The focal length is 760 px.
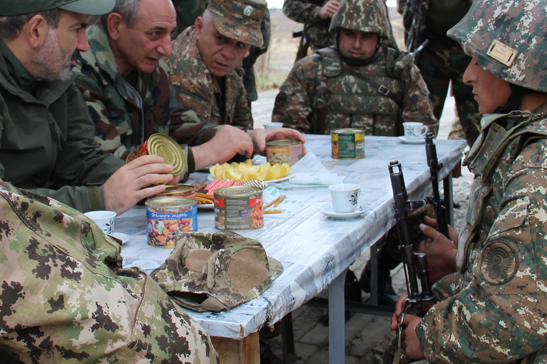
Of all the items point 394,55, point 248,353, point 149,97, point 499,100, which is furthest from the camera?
point 394,55

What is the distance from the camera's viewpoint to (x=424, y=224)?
300 centimetres

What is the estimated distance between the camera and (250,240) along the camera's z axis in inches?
79.8

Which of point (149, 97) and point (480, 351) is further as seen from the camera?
point (149, 97)

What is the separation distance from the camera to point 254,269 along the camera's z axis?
6.49 feet

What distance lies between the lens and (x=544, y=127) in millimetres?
2074

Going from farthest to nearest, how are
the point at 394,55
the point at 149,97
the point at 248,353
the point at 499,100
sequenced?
the point at 394,55, the point at 149,97, the point at 499,100, the point at 248,353

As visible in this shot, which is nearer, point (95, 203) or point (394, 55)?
point (95, 203)

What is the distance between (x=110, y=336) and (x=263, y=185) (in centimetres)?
163

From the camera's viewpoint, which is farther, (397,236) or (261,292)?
(397,236)

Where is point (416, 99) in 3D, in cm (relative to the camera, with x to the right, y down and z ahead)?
(92, -54, 498)

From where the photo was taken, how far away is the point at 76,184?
121 inches

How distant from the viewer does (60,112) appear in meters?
3.04

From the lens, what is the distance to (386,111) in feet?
16.2

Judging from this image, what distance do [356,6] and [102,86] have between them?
2102 millimetres

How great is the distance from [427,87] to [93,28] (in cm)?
268

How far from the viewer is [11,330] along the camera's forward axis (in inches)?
45.7

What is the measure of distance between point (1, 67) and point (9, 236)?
1745mm

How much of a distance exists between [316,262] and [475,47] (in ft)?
2.56

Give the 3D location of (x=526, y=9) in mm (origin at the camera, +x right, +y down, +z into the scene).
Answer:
(719, -494, 2189)

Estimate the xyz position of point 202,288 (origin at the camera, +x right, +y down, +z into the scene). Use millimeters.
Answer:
(-178, 266, 1912)

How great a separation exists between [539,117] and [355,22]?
2.86 m

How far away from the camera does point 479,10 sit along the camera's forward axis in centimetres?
231
